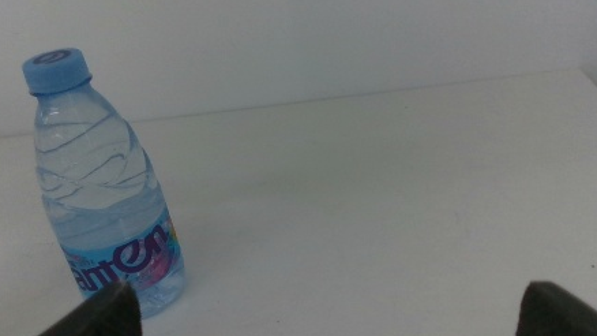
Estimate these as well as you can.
The real-world length of the bottle at <102, 200> comes to approximately 7 inches.
From where the picture was taken, the bottle at <102, 200> is about 13 inches away.
